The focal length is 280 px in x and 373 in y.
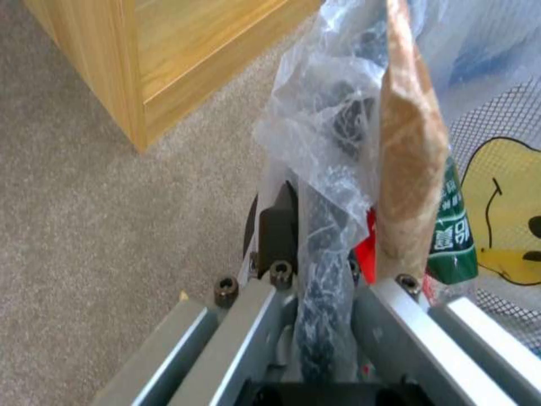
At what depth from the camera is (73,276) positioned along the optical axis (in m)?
0.385

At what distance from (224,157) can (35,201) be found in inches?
11.72

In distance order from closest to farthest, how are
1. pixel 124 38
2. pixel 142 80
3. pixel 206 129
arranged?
pixel 124 38, pixel 142 80, pixel 206 129

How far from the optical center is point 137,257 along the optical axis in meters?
0.421

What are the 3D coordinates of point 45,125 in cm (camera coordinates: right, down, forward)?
(-36.3, -9.7, 44.1)

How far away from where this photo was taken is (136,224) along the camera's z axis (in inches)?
17.20

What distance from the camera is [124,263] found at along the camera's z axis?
413mm

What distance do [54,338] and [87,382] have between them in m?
0.061

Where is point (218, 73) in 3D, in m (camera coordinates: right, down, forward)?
(-0.100, -0.197, 0.545)

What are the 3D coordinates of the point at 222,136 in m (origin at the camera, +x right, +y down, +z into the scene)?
(-0.092, -0.102, 0.549)

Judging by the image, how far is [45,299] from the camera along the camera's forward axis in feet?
1.196

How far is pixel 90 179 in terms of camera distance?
0.438m

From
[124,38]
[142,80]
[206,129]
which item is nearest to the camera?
[124,38]

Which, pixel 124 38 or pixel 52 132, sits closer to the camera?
pixel 124 38

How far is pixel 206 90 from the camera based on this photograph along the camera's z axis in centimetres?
54.6

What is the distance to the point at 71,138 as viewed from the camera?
1.471 feet

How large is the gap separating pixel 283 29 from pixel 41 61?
49.9 cm

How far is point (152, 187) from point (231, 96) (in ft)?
0.752

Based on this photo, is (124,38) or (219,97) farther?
(219,97)

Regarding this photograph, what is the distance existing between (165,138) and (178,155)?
1.35 inches

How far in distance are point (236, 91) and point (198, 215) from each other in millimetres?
239

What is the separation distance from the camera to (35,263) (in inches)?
14.77
